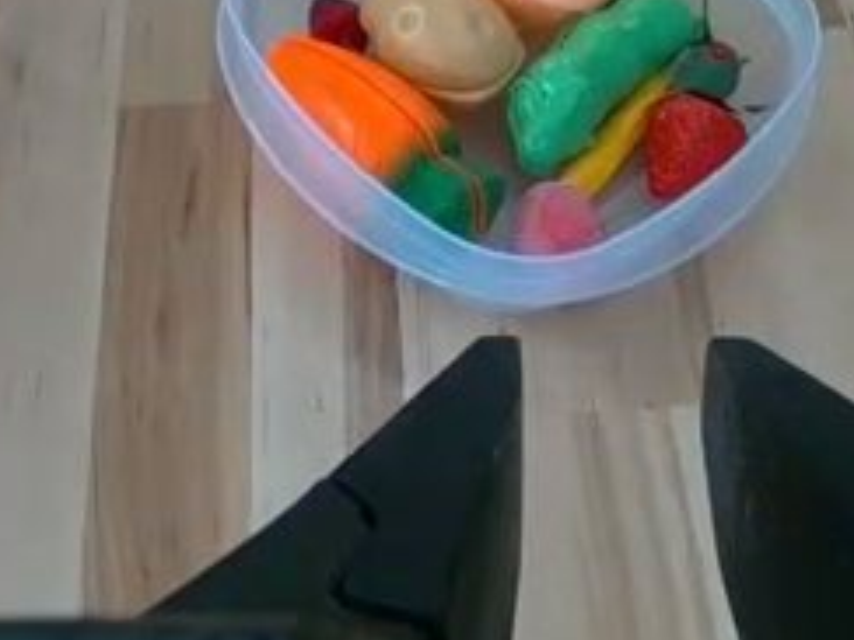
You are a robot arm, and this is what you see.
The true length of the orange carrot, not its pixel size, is 6.0 cm.
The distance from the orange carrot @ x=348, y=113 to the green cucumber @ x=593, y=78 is 7.6 cm.
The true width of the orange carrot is 2.7 cm.
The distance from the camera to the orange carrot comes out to 33.8 cm.
